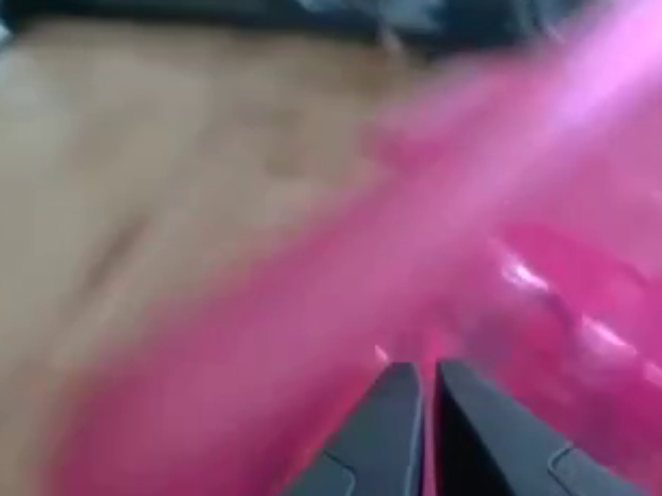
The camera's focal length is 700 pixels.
Of pixel (214, 445) and pixel (74, 193), which has the smaller depth?
Pixel (214, 445)

delta depth pixel (139, 95) vs pixel (402, 419), in centimetres?
About 40.0 centimetres

Quick one: depth of pixel (542, 447), in centimetres?
About 7.2 centimetres

How far is pixel (121, 16) from where the picture was taken, in centimetres?
About 58.2 centimetres

Any idea how far pixel (46, 492) is from pixel (139, 95), in centimetres?
About 30.0 centimetres

Let me know whether pixel (46, 492) is farther from the camera than 40 centimetres. Write 1 for yes and 0 for no.
0

